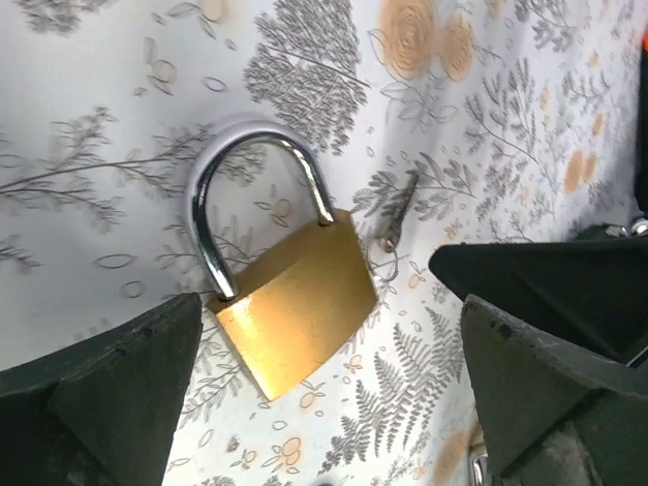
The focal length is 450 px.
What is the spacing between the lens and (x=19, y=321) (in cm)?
12.2

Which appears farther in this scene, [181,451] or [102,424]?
[181,451]

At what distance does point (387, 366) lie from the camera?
25.4 centimetres

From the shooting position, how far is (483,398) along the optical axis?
124 mm

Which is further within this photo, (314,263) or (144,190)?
(314,263)

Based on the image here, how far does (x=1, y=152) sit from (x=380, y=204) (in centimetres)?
14.9

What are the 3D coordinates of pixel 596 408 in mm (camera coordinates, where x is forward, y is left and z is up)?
(70, -44, -27)

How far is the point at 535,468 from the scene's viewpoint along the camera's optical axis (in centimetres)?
9.1

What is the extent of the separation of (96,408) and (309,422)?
0.488 ft

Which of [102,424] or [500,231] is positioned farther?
[500,231]

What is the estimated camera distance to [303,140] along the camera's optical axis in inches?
6.74

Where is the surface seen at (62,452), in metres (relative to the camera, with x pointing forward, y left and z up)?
(0.075, 0.044, -0.035)

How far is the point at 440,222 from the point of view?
25.5cm

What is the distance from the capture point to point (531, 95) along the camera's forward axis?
11.62 inches

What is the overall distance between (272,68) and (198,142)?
0.125 feet

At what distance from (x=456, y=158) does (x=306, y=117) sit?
0.114 metres

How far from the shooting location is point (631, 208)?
557 millimetres

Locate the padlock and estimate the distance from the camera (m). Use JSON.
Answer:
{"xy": [297, 304], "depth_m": 0.168}
